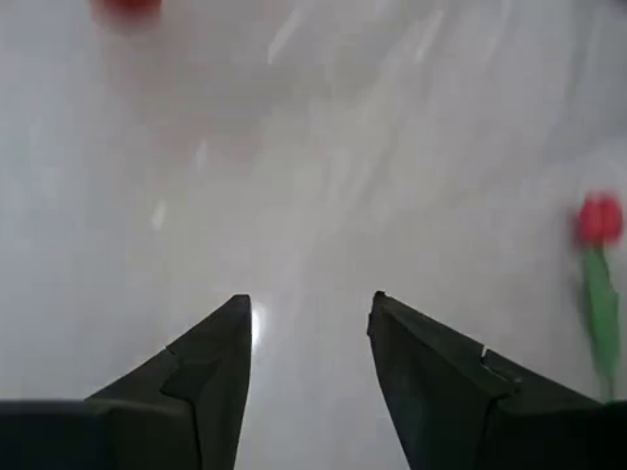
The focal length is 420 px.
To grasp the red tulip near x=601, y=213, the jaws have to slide right.
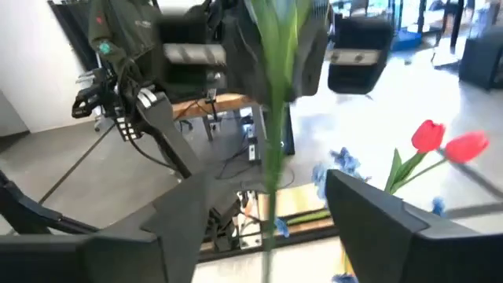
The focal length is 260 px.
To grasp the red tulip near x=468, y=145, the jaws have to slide right.
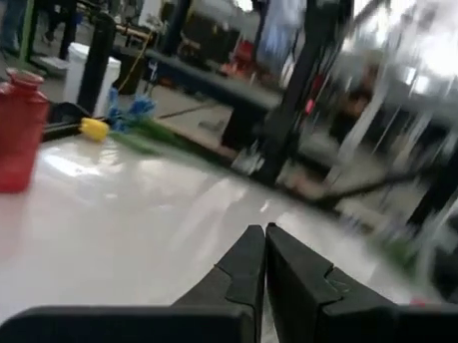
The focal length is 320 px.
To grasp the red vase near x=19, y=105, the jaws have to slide left.
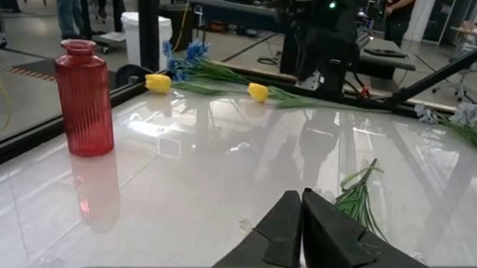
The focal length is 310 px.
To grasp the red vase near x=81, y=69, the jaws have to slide left.
